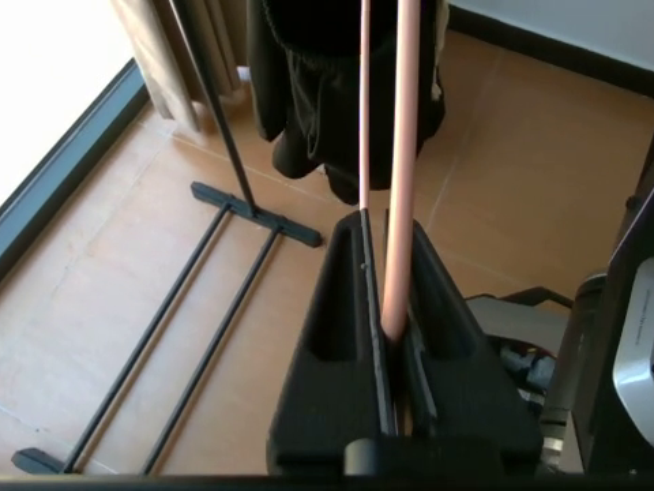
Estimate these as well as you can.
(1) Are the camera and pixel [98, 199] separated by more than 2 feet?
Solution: Yes.
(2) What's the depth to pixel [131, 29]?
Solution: 3.4 feet.
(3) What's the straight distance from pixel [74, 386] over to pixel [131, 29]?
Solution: 2.8 feet.
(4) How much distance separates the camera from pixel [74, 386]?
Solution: 3.5 feet.
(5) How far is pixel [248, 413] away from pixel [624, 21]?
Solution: 4.9 feet.
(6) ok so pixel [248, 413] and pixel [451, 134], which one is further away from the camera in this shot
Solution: Pixel [451, 134].
